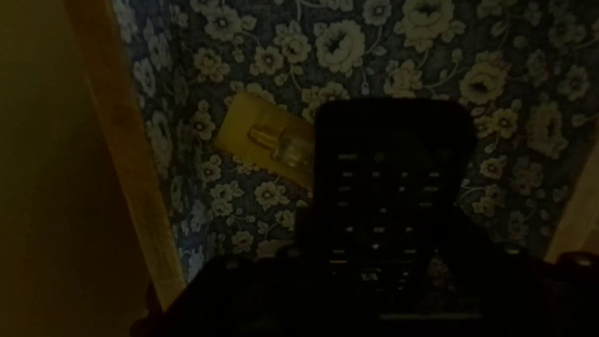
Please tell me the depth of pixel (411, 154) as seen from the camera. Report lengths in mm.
Approximately 127 millimeters.
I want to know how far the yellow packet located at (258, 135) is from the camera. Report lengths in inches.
Looks like 7 inches.
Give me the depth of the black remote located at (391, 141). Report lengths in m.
Maybe 0.12 meters.
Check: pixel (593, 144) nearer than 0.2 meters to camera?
Yep.
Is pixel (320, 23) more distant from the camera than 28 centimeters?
Nope.
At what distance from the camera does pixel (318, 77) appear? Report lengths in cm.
Roughly 17 centimeters.
